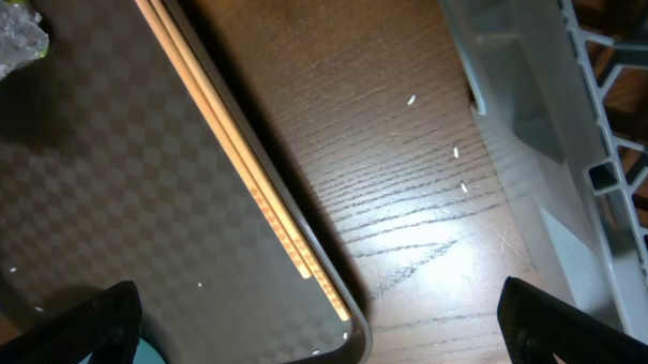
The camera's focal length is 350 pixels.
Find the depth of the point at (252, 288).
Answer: Roughly 0.255 meters.
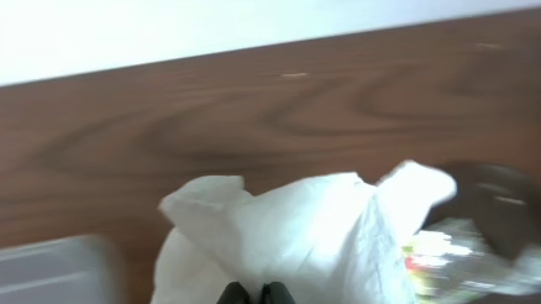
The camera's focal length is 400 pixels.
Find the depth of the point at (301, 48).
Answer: Roughly 0.434 meters.
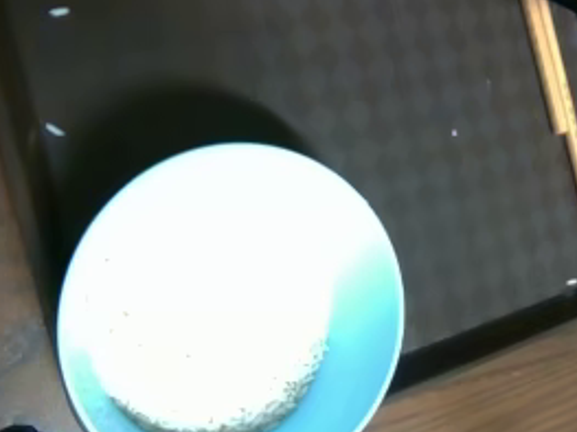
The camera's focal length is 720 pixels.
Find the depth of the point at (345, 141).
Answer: Roughly 0.314 meters.
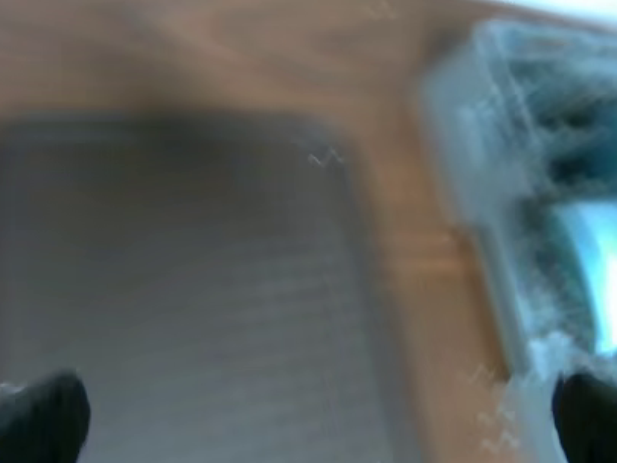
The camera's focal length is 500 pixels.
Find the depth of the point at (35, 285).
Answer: Roughly 0.327 meters.
